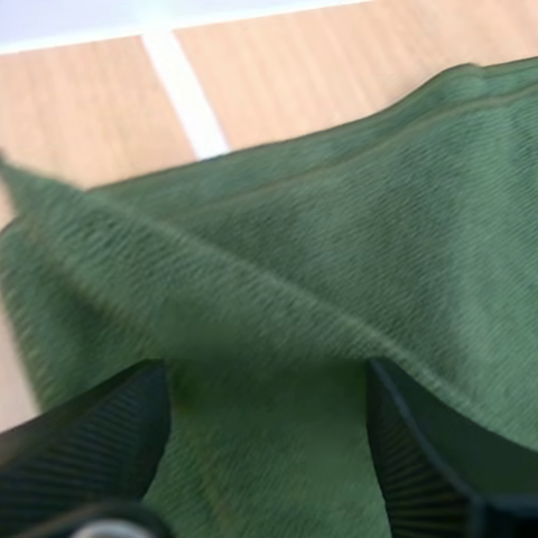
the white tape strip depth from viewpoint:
6 in
